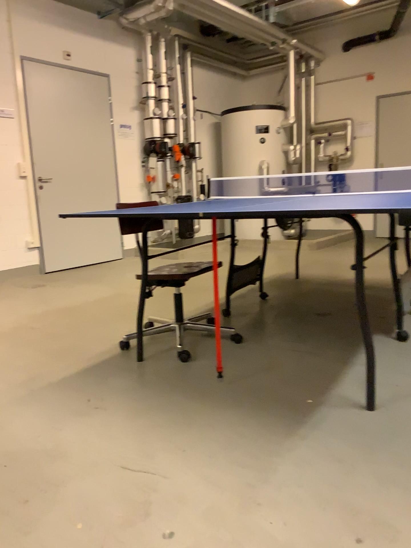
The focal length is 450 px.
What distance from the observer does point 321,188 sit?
289cm

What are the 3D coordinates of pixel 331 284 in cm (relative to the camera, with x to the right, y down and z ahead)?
(105, 14, 376)

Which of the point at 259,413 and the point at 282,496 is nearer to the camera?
the point at 282,496

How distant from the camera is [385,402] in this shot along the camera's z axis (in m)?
1.75

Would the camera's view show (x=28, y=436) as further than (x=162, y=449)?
Yes

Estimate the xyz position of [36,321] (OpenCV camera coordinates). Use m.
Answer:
(-1.14, 0.36, 3.08)

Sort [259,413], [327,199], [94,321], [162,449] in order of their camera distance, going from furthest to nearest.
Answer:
[94,321] → [259,413] → [327,199] → [162,449]

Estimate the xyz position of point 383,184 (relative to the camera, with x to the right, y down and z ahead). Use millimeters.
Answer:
(1103, -518, 2805)

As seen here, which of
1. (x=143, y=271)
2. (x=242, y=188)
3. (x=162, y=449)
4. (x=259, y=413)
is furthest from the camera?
(x=242, y=188)

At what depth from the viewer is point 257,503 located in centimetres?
121

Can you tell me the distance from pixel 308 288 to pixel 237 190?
1.02 meters

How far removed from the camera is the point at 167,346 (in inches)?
96.9

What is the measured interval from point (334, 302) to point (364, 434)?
5.85 feet

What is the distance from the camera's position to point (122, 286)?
3.99 meters

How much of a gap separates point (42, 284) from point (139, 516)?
11.2 ft

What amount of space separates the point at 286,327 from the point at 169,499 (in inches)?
63.8

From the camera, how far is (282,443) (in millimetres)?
1492

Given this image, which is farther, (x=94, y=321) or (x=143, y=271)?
(x=94, y=321)

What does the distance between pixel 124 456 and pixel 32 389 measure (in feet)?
2.40

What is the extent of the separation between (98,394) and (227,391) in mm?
545

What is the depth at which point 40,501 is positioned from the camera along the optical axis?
1259 mm

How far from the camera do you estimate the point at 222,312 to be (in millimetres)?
2982

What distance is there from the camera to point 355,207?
141 cm
